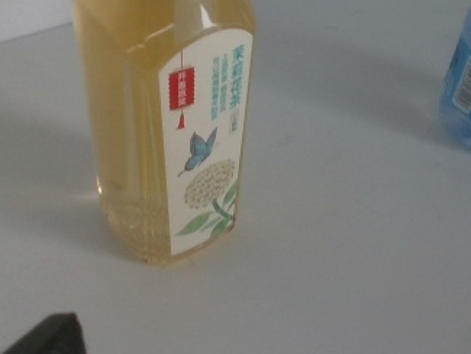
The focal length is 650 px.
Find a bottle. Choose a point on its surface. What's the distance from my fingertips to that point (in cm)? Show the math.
Where the fingertips would meet: at (295, 345), depth ≈ 11.9 cm
Bottle: at (163, 7), depth ≈ 22.2 cm
Forward = object depth − fingertip depth = 22.2 − 11.9 = 10.3 cm
Right of the fingertips ≈ -4.2 cm
Down from the fingertips ≈ -8.9 cm
Distance = √(forward² + right² + down²) = √(10.3² + (-4.2)² + (-8.9)²) = 14.2 cm
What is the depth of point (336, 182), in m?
0.369
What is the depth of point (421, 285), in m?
0.326
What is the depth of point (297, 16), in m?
0.482
